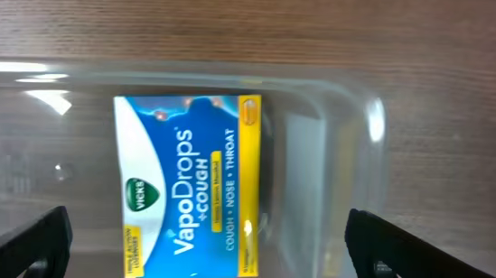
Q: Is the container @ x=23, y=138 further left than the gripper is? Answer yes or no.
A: yes
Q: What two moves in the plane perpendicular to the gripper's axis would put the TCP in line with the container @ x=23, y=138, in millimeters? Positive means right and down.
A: (-131, 25)
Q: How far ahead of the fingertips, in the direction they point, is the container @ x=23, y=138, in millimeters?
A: 99
